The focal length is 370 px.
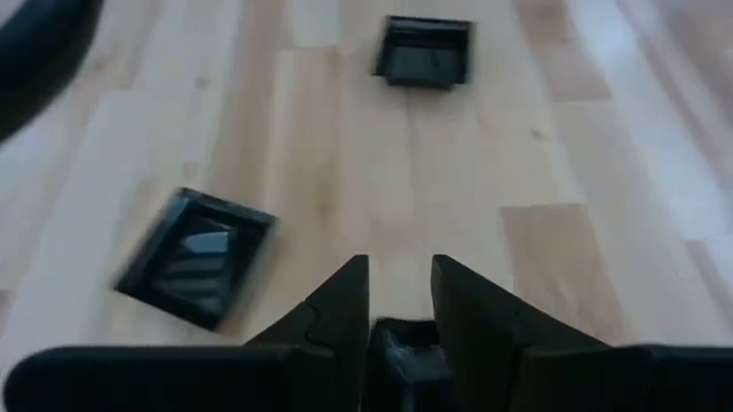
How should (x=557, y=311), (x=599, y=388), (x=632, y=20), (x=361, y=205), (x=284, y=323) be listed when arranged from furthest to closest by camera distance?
(x=632, y=20) > (x=361, y=205) > (x=557, y=311) > (x=284, y=323) > (x=599, y=388)

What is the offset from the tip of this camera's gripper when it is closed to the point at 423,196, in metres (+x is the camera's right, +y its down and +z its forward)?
(0.021, -0.027, 0.102)

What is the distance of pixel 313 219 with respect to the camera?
20.9cm

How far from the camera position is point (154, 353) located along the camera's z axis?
3.5 centimetres

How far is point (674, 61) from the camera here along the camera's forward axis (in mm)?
248

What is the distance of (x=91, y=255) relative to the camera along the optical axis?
20.7 centimetres

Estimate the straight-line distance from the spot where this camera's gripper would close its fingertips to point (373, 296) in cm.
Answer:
8.0

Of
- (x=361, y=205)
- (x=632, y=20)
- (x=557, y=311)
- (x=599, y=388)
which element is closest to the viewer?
(x=599, y=388)

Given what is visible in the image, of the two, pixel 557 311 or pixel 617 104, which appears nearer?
pixel 557 311

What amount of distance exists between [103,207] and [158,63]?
127 mm

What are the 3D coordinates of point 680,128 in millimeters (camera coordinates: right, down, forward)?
(188, -49, 221)

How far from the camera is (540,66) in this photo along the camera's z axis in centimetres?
25.4

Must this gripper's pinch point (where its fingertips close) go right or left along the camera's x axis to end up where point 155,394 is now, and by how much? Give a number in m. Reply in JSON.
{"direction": "left", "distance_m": 0.031}

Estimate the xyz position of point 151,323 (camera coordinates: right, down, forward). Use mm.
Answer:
(-110, 58, 187)

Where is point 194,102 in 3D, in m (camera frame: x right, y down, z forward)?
(-0.123, -0.076, 0.260)

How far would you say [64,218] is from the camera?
8.68 inches

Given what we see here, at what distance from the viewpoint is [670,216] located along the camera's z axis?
0.195 meters

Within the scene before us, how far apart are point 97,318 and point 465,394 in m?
0.196

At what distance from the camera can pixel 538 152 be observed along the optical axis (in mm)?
220

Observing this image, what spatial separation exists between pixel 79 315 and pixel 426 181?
0.199 meters

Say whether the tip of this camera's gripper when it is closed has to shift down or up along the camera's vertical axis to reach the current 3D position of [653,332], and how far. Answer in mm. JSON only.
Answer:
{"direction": "down", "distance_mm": 37}

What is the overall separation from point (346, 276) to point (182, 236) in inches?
5.65

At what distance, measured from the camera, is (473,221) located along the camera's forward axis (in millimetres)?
202

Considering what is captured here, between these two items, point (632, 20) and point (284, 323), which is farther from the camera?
point (632, 20)

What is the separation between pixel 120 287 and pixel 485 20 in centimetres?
29.8

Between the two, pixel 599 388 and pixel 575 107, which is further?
pixel 575 107

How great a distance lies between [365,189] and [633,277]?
0.144 m
